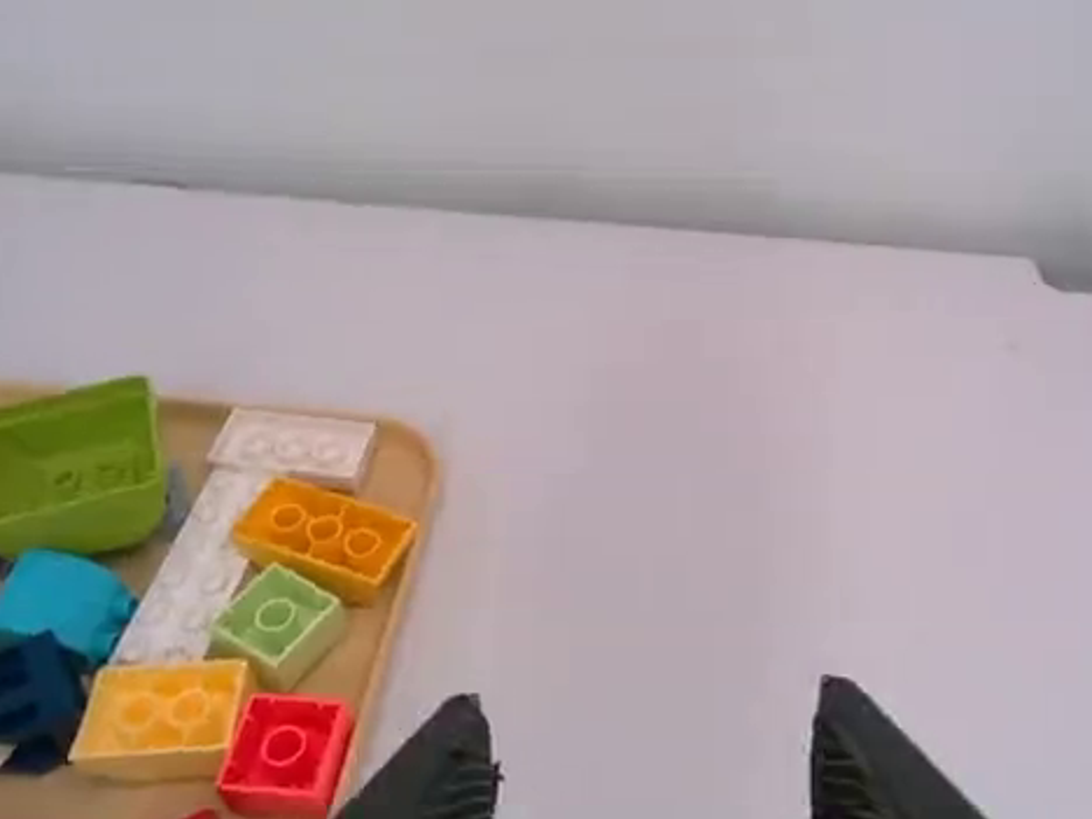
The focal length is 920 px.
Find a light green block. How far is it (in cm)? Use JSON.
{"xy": [278, 626], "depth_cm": 31.8}
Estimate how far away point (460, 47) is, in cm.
51.4
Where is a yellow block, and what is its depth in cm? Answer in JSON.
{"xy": [166, 717], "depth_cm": 29.2}
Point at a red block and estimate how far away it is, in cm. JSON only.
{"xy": [288, 757], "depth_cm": 29.1}
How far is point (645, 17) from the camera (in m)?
0.50
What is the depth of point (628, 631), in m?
0.35
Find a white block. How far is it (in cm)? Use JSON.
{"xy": [292, 446], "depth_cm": 39.5}
